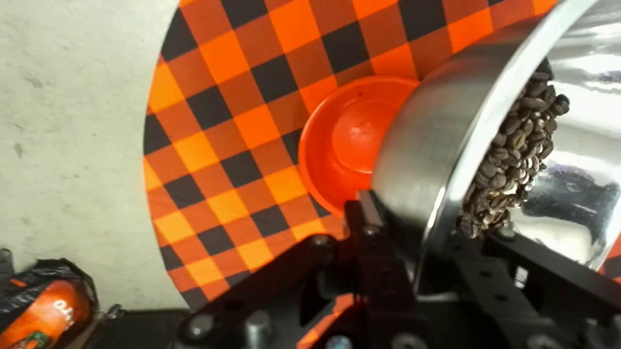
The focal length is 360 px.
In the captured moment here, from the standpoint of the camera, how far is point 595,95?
0.18m

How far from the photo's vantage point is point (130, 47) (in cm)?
116.9

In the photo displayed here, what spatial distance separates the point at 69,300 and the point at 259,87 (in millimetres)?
1574

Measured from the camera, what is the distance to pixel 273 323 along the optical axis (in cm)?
8.9

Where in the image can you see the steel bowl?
(439,116)

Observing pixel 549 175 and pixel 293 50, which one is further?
pixel 293 50

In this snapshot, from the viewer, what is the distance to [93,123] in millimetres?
1281

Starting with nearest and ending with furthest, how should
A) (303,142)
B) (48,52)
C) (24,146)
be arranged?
1. (303,142)
2. (48,52)
3. (24,146)

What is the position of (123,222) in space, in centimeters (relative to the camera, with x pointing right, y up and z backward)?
(-76.0, -19.3, -145.2)

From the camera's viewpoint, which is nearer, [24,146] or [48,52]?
[48,52]

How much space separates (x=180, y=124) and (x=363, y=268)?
367 mm

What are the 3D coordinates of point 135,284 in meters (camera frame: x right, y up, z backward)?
(-0.787, -0.491, -1.598)

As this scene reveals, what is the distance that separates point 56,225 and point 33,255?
222 millimetres

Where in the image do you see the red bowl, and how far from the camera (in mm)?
(351, 141), 409 mm

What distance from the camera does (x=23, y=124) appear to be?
130.0cm

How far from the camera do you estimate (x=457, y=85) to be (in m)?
0.12

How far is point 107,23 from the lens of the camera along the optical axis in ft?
3.74

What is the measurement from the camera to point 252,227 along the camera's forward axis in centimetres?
47.1
